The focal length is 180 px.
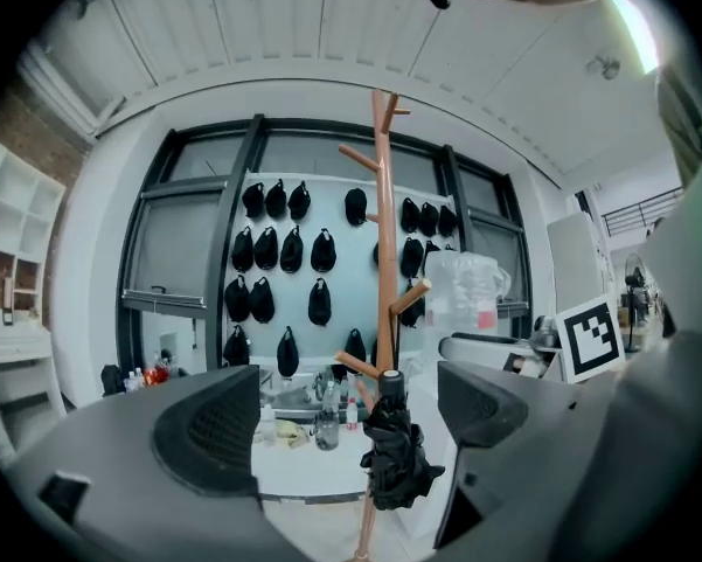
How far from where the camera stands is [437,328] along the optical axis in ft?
1.847

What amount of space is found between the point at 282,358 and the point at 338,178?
1.227 meters

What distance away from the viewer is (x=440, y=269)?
0.574m

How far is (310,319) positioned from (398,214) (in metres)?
0.940

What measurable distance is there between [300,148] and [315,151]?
12.8cm

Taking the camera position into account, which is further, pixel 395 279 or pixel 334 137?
pixel 334 137

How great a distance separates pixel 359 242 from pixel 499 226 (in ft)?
4.266

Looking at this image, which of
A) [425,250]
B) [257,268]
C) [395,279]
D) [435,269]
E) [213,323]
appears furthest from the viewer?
[425,250]

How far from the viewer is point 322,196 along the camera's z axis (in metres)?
1.127

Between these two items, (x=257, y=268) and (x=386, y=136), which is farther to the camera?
(x=257, y=268)

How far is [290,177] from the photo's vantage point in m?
1.100

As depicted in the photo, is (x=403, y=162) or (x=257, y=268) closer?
(x=257, y=268)

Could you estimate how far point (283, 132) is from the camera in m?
1.191

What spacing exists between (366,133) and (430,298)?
146.3cm

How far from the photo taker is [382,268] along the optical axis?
30.0 cm

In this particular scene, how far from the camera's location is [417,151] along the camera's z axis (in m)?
1.359

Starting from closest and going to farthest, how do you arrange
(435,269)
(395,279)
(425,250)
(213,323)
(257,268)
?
(395,279) → (435,269) → (213,323) → (257,268) → (425,250)

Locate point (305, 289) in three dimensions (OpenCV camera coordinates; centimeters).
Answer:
(-27.5, 5.0, 105.1)

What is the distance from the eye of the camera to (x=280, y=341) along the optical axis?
37.55 inches

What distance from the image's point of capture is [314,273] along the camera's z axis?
3.507ft

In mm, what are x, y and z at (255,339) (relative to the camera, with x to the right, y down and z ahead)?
(-575, 352, 967)

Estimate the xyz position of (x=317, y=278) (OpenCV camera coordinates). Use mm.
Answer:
(-207, -14, 1068)

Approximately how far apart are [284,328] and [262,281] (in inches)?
12.36
